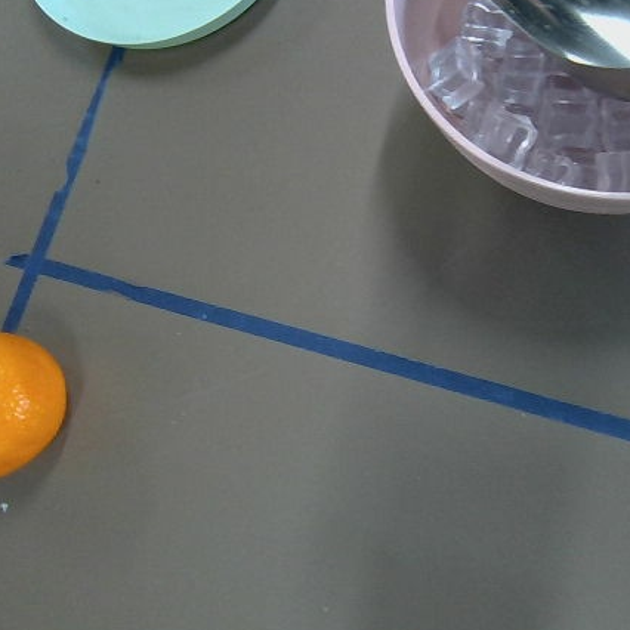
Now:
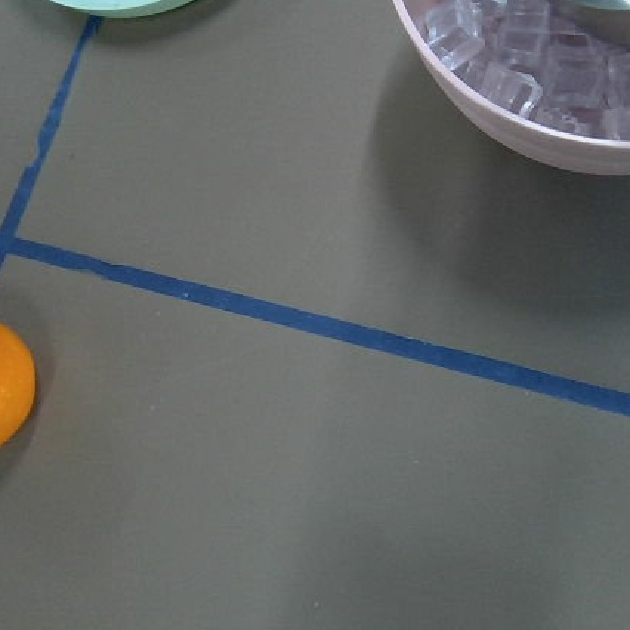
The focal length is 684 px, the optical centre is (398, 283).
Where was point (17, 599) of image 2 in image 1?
[50, 599]
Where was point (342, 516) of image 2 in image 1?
[350, 528]
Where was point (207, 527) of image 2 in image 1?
[225, 535]
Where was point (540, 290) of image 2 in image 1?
[538, 317]
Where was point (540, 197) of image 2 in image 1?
[539, 227]
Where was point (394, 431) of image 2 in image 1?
[398, 448]
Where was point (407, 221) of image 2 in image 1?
[413, 249]
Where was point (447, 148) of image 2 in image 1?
[451, 179]
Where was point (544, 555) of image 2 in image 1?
[538, 568]
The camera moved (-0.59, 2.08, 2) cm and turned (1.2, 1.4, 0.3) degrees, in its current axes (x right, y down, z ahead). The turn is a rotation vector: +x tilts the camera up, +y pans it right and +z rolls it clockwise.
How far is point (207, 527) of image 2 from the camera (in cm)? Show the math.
Same point in image 1: (225, 535)
Lens distortion: small
Corrected for the turn = (225, 535) rotated by (-1.2, -1.4, -0.3) degrees = (207, 554)
Shift in y = 554 - 527 = 27 px
Pixels from centre = 554 - 283 = 271 px
Depth = (focal length * move down - pixels from centre * move ahead) / shift = (684 * 2.08 - 271 * 2) / 27 = (1422.72 - 542) / 27 = 880.72 / 27 = 32.6 cm
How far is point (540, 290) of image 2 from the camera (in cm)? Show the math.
Same point in image 1: (538, 317)
Lens distortion: small
Corrected for the turn = (538, 317) rotated by (-1.2, -1.4, -0.3) degrees = (521, 330)
Shift in y = 330 - 290 = 40 px
Pixels from centre = 330 - 283 = 47 px
Depth = (focal length * move down - pixels from centre * move ahead) / shift = (684 * 2.08 - 47 * 2) / 40 = (1422.72 - 94) / 40 = 1328.72 / 40 = 33.2 cm
